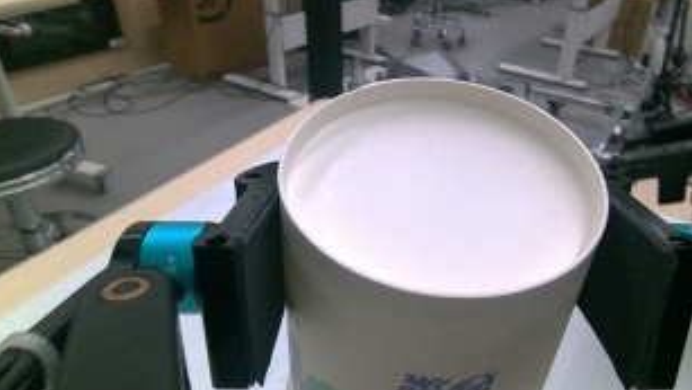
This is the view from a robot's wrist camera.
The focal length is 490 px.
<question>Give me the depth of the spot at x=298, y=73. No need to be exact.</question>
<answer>271 cm.</answer>
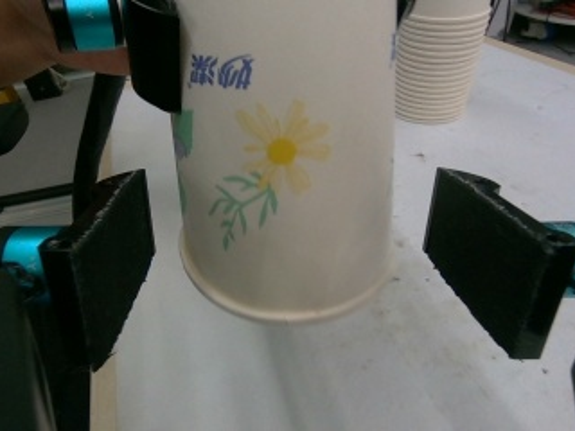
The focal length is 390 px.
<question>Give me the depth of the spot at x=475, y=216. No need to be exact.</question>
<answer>9 cm.</answer>
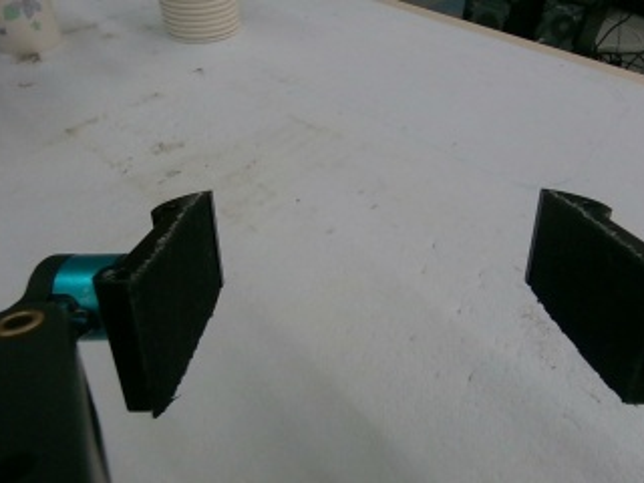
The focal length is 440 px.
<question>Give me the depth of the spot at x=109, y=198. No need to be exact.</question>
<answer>26 cm.</answer>
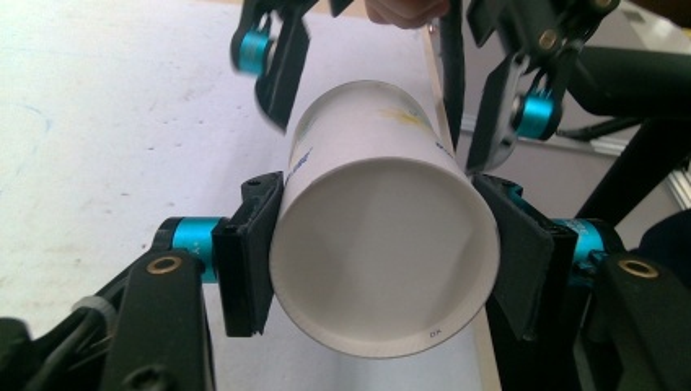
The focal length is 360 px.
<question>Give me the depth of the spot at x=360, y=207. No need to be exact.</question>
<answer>8 cm.</answer>
